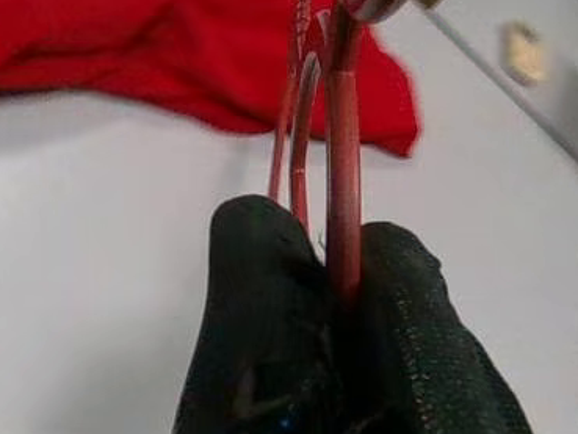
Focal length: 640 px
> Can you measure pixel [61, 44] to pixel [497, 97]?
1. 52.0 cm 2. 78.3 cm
1.
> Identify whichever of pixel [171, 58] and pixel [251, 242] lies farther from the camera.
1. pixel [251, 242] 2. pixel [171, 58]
2.
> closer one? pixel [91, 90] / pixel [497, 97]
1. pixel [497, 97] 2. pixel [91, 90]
2.
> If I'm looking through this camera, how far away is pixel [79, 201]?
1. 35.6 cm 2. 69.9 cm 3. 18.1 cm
1.
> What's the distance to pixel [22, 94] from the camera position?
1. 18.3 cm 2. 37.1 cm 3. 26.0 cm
2.
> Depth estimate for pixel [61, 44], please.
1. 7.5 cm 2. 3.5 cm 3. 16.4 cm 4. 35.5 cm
4.
